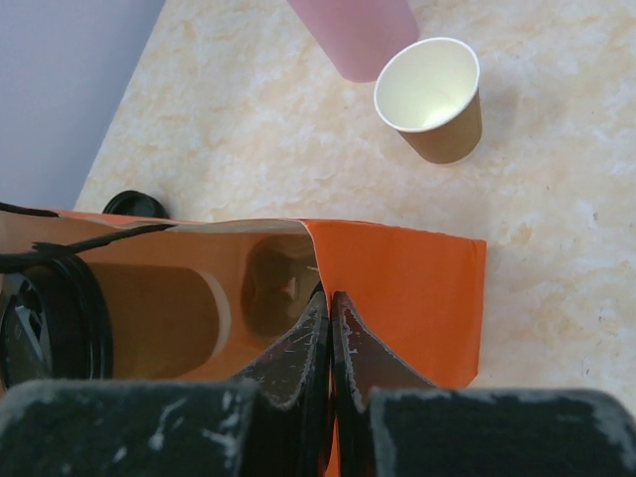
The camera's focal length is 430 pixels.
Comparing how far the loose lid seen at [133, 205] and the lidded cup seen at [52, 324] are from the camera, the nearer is the lidded cup.
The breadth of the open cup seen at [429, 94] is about 87 mm.
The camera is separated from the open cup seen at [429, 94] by 406 mm.
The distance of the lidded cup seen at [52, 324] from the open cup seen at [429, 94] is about 349 mm.
